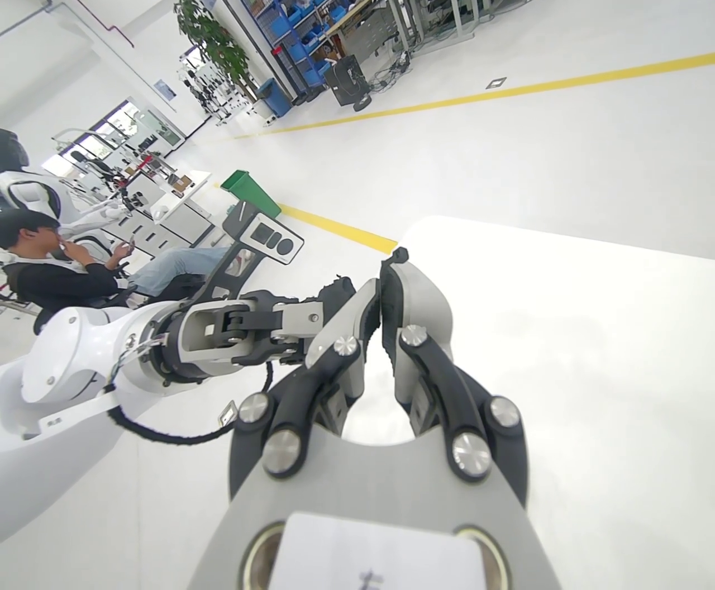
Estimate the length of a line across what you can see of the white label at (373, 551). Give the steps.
True size ≈ 3.5 cm
Edge pixels: (279, 551), (480, 551)
Size in the image = 480 − 279 = 201 px
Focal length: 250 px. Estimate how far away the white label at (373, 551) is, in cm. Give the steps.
Distance = focal length × true size ÷ size in the image = 250 × 3.5 ÷ 201 = 4.4 cm
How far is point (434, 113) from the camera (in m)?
2.215
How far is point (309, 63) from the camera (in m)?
3.965
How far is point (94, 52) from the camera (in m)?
4.515
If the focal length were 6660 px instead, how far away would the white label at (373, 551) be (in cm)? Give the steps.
Distance = focal length × true size ÷ size in the image = 6660 × 3.5 ÷ 201 = 116.0 cm
